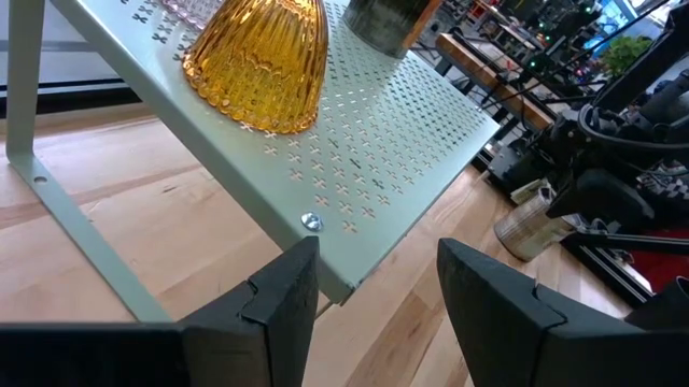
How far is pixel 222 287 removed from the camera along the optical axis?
0.858 ft

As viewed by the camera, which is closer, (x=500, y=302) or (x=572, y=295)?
(x=500, y=302)

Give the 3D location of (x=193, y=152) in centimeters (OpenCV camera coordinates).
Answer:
(-6.2, -1.8, 14.0)

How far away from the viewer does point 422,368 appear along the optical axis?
1.002 feet

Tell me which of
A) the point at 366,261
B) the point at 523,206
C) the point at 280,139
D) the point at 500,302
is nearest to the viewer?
the point at 500,302

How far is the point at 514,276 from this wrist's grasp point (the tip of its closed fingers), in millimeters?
43

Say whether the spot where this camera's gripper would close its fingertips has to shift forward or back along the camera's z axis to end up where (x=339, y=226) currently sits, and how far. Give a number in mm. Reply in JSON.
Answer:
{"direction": "forward", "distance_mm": 35}

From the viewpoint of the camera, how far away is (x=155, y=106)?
0.471ft

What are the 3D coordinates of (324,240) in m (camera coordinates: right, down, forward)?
(-0.009, 0.017, 0.133)

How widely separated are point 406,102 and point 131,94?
0.267m

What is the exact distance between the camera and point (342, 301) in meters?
0.128

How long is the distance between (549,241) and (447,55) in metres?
1.297

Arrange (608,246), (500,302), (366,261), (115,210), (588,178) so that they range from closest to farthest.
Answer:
1. (500,302)
2. (366,261)
3. (115,210)
4. (588,178)
5. (608,246)

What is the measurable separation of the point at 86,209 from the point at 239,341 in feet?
0.864

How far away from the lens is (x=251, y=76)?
0.153m

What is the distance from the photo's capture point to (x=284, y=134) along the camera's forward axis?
0.554 feet

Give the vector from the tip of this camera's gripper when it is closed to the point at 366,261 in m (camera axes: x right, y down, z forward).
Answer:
(-0.002, 0.007, 0.029)

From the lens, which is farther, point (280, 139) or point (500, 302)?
point (280, 139)

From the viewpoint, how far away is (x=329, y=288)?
128 mm

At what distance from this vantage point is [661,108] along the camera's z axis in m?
0.361

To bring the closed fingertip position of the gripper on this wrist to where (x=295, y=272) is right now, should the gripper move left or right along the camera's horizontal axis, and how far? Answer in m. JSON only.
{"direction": "left", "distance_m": 0.022}

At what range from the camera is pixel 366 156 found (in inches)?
7.65

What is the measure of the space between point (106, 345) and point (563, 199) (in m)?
0.479

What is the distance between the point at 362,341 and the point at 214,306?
25.3 centimetres

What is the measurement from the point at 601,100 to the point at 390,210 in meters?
0.579

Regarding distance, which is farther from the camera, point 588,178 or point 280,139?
point 588,178

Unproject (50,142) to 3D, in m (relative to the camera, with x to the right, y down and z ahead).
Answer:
(-0.230, -0.042, 0.267)
